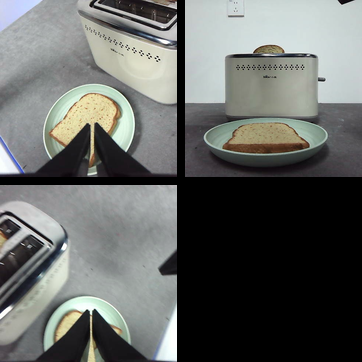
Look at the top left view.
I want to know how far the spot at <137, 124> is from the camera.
0.348 m

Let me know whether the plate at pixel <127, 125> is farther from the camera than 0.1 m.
Yes

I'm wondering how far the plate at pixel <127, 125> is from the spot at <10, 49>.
0.516 m

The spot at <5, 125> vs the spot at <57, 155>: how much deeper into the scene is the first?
0.363 m

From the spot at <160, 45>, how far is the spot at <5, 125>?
0.412 m

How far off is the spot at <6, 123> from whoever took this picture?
0.443 m

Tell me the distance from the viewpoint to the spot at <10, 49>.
0.628 m

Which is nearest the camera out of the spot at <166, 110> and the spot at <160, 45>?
The spot at <160, 45>

